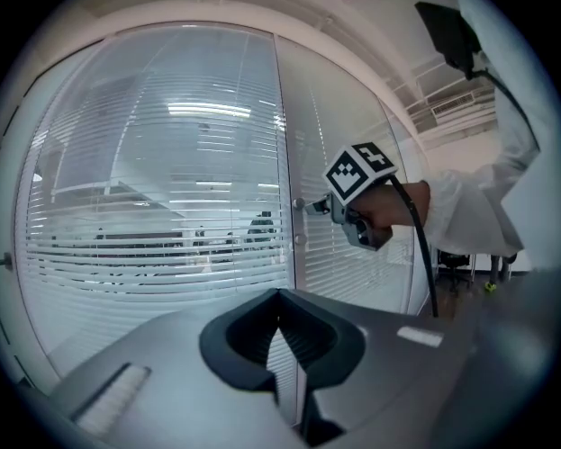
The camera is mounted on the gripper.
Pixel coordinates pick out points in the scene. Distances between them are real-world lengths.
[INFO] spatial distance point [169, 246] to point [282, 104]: 53.4 centimetres
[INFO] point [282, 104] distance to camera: 37.4 centimetres
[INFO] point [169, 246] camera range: 23.7 centimetres
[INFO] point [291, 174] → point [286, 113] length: 22.7 centimetres
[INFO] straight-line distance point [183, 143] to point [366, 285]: 76.7 centimetres
